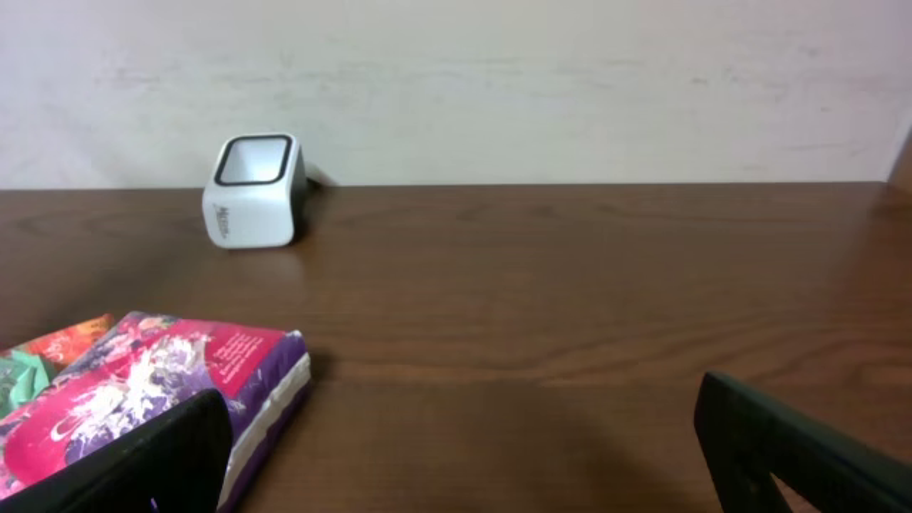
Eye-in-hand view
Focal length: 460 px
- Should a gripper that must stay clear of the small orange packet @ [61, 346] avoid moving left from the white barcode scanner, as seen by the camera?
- Yes.
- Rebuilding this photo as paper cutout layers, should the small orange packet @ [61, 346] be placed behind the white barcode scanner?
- No.
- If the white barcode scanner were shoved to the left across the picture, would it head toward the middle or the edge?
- The edge.
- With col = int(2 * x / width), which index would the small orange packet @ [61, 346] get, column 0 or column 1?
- Column 0.
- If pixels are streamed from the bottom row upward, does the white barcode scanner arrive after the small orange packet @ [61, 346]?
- Yes.
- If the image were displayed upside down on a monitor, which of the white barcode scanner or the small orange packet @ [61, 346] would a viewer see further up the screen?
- The small orange packet.
